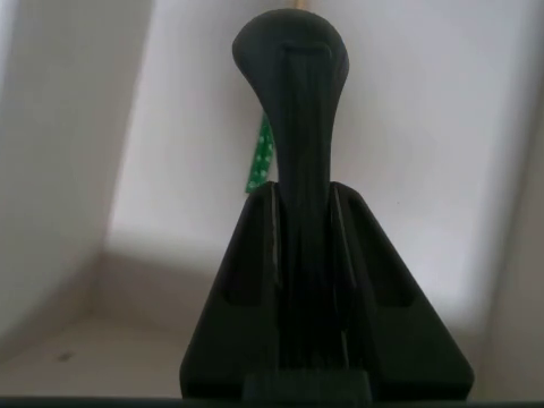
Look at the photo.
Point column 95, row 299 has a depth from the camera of 32 centimeters.
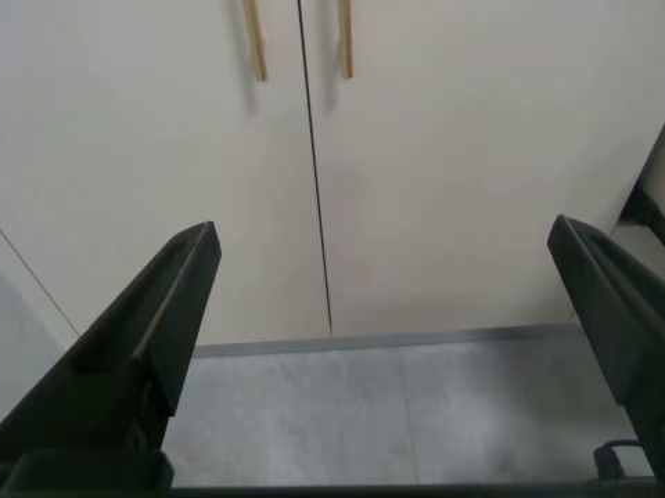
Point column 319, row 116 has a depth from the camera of 47 centimeters.
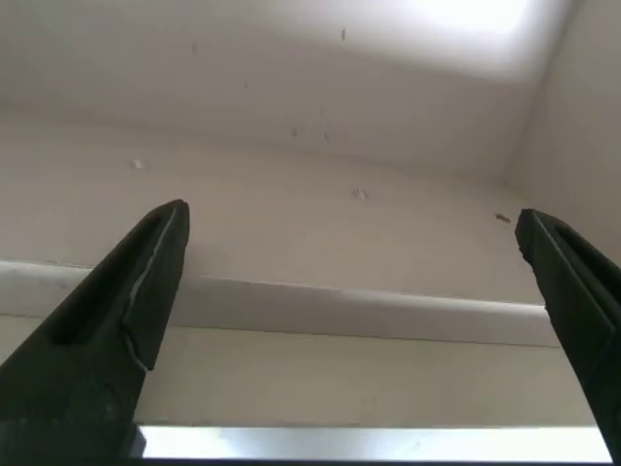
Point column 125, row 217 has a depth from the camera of 15 centimeters.
